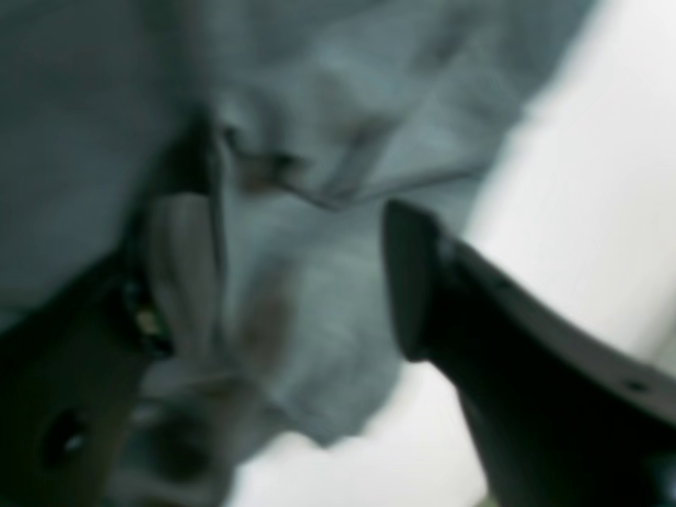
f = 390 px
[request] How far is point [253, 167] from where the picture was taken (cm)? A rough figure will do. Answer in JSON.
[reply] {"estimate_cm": 13}
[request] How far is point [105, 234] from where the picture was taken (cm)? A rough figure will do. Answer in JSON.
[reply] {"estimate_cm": 12}
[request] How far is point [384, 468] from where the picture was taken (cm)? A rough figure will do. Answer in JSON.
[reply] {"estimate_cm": 28}
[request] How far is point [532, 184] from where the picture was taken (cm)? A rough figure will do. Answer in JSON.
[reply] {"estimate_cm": 27}
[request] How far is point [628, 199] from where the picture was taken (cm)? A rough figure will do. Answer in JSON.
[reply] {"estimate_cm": 38}
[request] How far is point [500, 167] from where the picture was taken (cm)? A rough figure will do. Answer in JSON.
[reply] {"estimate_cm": 22}
